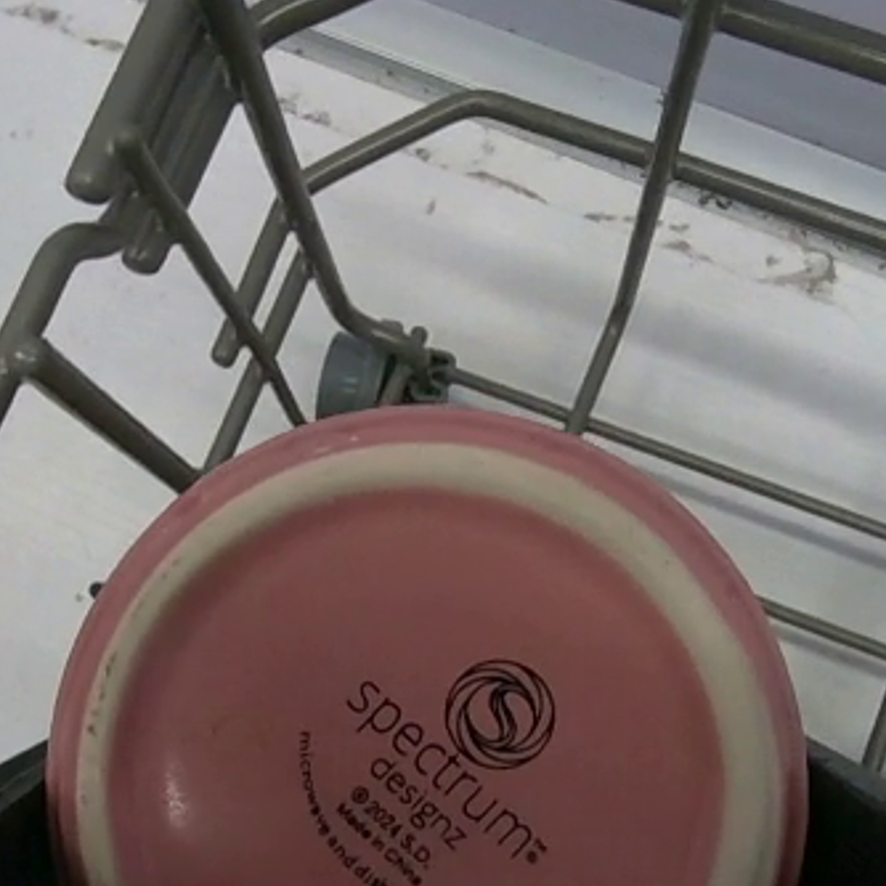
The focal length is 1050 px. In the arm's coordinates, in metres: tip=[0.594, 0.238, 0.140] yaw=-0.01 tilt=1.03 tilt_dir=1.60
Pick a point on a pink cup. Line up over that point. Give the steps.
Pink cup: at (428, 746)
Going straight down, the gripper lands at: (425, 722)
Error right in the picture: about 0.003 m
Error up in the picture: about -0.004 m
Picture right, in the arm's axes = (cos(yaw), sin(yaw)) = (cos(-0.01), sin(-0.01)) = (1.000, -0.010)
Picture up, in the arm's axes = (-sin(yaw), cos(yaw)) = (0.010, 1.000)
Move = error right * picture right + error up * picture up = 0.003 * (1.000, -0.010) + (-0.004) * (0.010, 1.000) = (0.003, -0.004) m
New position = tip + move = (0.594, 0.238) + (0.003, -0.004) = (0.597, 0.234) m
Distance to move = sqrt(0.003^2 + (-0.004)^2) = 0.005 m
Lined up to begin with (within 0.02 m)? 0.005 < 0.02, so yes
